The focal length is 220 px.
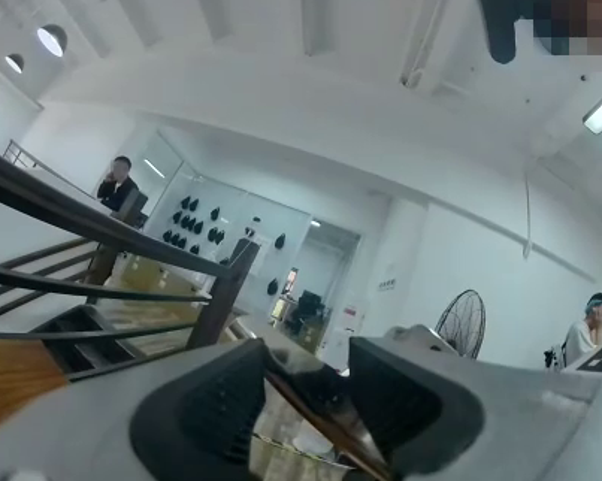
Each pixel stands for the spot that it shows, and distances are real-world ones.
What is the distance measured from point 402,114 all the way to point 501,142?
1101 mm

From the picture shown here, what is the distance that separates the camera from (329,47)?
6.675 feet

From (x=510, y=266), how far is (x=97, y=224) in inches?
97.48

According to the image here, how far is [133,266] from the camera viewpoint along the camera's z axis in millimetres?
3115

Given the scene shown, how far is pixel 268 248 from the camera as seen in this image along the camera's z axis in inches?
142.11

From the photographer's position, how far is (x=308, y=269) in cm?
429.5

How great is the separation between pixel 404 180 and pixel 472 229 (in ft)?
2.312

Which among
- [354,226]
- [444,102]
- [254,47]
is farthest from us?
[354,226]

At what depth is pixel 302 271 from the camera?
4304 millimetres

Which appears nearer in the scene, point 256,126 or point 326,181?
point 256,126

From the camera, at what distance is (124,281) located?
2.964 m

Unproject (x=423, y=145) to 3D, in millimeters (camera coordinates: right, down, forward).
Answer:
(1083, -834, 1750)

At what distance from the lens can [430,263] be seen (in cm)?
152.3

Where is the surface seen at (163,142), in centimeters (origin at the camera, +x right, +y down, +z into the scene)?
(-221.9, -155.6, 313.3)

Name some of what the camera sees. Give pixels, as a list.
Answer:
- metal clip [326,419]

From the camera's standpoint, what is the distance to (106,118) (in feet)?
7.729

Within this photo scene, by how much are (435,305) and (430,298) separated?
64 mm

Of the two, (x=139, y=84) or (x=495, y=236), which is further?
(x=139, y=84)
